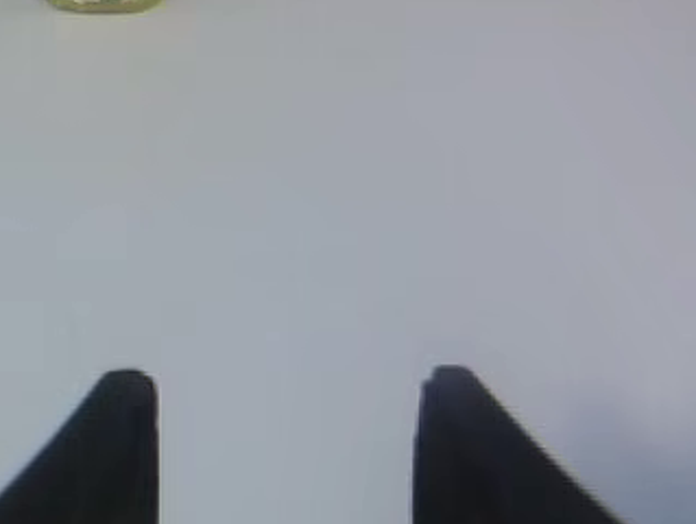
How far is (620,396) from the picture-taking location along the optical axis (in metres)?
0.399

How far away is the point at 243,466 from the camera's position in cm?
37.4

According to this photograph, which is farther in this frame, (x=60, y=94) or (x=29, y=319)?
(x=60, y=94)

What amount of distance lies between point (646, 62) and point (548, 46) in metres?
0.043

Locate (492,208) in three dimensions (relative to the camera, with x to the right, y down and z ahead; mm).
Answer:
(58, -22, 440)

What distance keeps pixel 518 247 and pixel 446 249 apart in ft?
0.093

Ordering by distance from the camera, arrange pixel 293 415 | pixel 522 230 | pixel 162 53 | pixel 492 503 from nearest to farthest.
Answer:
pixel 492 503, pixel 293 415, pixel 522 230, pixel 162 53

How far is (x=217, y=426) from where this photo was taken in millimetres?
381

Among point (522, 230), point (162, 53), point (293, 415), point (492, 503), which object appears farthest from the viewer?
point (162, 53)

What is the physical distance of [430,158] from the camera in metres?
0.453

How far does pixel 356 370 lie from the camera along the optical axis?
39.7 cm

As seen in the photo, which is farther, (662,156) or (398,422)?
(662,156)

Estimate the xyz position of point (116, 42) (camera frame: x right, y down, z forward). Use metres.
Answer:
(-0.106, -0.100, 0.480)

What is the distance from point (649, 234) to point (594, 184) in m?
0.030

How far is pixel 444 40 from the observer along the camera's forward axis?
49.2 centimetres

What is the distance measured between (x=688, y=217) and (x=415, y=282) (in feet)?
0.381

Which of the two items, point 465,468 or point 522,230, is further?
point 522,230

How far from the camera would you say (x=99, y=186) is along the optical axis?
434 mm

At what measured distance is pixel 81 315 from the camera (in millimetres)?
401

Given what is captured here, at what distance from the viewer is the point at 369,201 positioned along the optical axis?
1.439ft

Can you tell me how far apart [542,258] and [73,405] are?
0.187m

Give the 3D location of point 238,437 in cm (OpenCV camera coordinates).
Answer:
(-3.8, 6.1, 38.0)

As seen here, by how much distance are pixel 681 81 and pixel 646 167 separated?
0.178 feet
